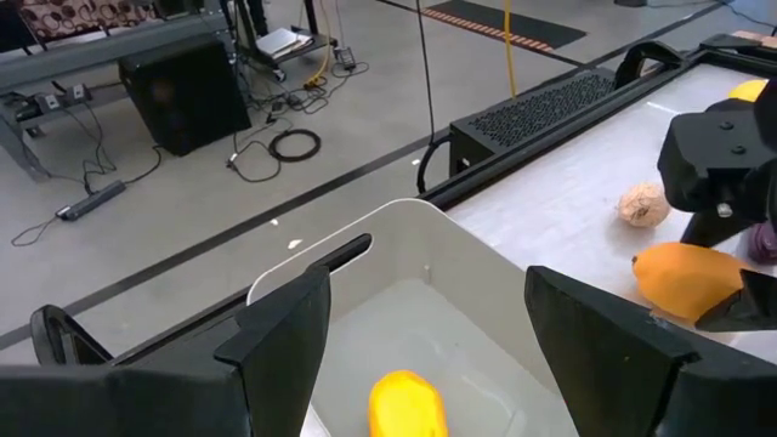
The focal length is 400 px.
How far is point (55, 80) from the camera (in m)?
2.118
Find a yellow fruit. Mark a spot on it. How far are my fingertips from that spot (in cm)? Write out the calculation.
Where the fingertips would meet: pixel (428, 291), depth ≈ 11.0 cm
Yellow fruit: pixel (686, 273), depth ≈ 23.9 cm
Ahead = object depth − fingertip depth = 23.9 − 11.0 = 12.9 cm
Right of the fingertips ≈ 17.1 cm
Down from the fingertips ≈ 1.2 cm
Total distance = √(ahead² + right² + down²) = √(12.9² + 17.1² + 1.2²) = 21.5 cm
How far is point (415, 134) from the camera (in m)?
2.139
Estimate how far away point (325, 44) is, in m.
2.948
